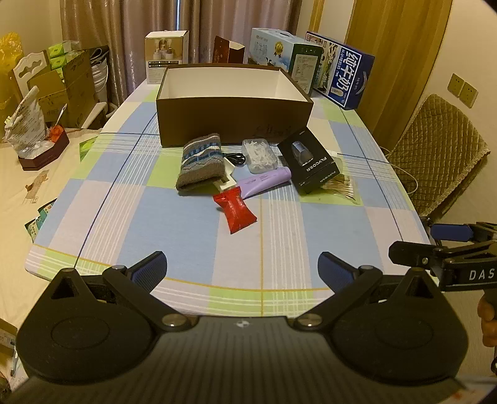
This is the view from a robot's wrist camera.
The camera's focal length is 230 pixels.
Which of the big brown box located at x=233, y=121 or the black carton located at x=311, y=165 would a compact lightbox less easily hold for photographing? Answer: the big brown box
When resizing the outline of the black carton located at x=311, y=165 to match the big brown box located at x=233, y=121, would a scale factor below 1 be an error? Answer: yes
